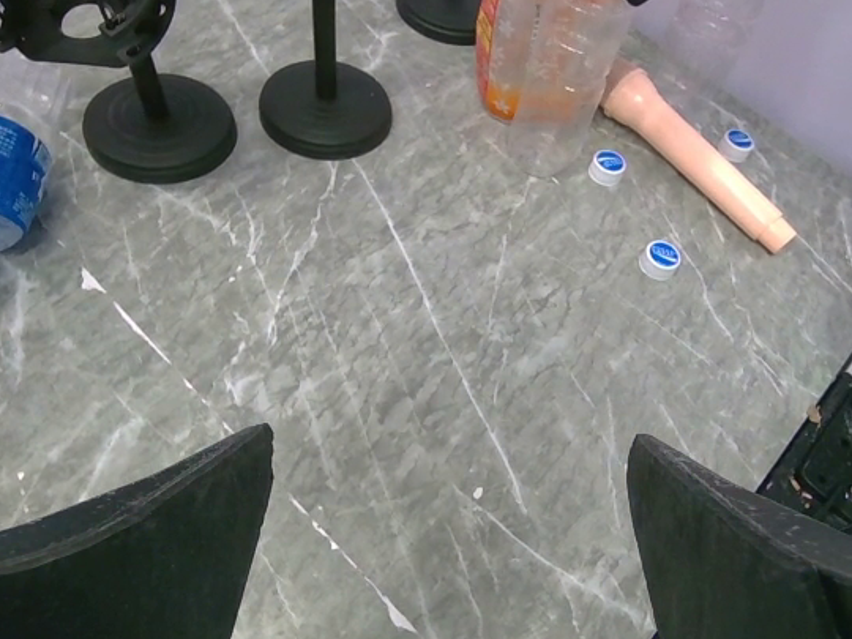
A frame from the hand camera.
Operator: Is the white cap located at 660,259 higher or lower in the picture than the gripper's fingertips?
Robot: The white cap located at 660,259 is higher in the picture.
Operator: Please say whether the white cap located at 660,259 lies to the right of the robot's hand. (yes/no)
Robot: yes
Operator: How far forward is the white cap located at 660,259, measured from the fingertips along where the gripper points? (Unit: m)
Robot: 0.303 m from the fingertips.
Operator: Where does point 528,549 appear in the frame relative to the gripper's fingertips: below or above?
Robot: Point 528,549 appears below the gripper's fingertips in the frame.
